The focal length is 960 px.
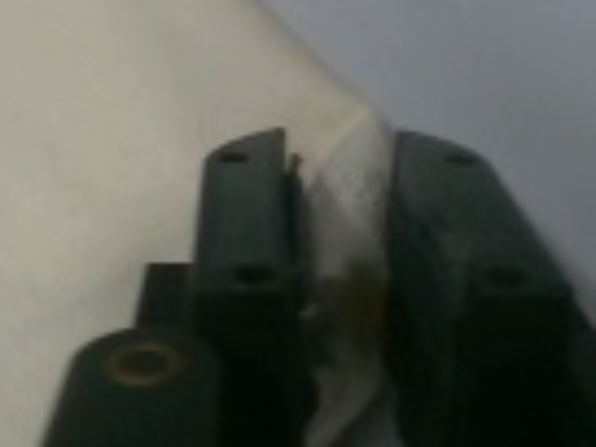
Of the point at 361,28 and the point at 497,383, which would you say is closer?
the point at 497,383

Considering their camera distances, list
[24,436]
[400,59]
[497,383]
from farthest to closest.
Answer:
[400,59], [24,436], [497,383]

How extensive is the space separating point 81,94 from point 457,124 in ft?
0.161

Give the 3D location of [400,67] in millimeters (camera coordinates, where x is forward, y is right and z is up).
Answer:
(123, 13, 20)

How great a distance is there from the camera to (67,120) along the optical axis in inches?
4.83

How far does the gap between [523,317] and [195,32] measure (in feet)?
0.231

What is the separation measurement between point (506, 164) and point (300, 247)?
4.1 centimetres

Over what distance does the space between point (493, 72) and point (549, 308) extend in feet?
0.183

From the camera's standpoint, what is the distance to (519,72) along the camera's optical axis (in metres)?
0.121

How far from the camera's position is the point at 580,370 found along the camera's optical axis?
7.1 cm

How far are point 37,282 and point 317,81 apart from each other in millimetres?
43

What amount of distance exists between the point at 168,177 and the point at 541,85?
4.8 centimetres

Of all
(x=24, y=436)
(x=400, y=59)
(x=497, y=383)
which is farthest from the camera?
(x=400, y=59)

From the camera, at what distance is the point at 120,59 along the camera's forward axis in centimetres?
12.6

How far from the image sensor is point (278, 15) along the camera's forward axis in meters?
0.127

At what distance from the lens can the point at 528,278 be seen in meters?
0.074

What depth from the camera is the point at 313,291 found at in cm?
8.6

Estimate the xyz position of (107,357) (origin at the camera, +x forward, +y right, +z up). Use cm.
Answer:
(7.1, -1.4, -1.0)

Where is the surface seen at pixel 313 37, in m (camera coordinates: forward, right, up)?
(0.126, 0.002, 0.025)

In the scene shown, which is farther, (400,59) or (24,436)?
(400,59)

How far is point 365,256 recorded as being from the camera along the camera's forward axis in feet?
0.295

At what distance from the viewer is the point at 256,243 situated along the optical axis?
80 mm
